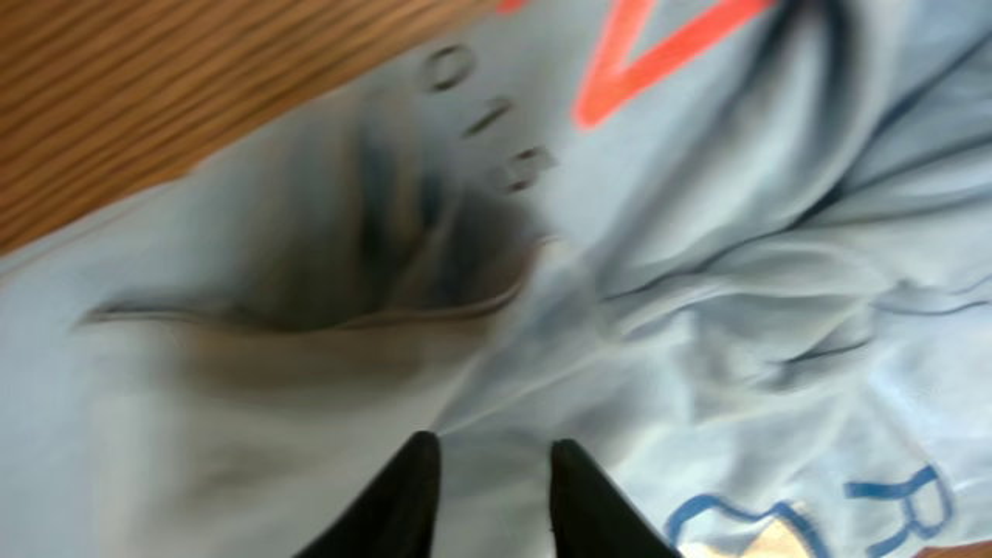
[request] Gripper needs to go left or right to reach the cloth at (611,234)?
[reply] Right
[request] How far is the cloth from where the picture was taken?
[reply] 13.8 centimetres
[request] in the cam frame, jaws up or down toward the cloth
[reply] Up
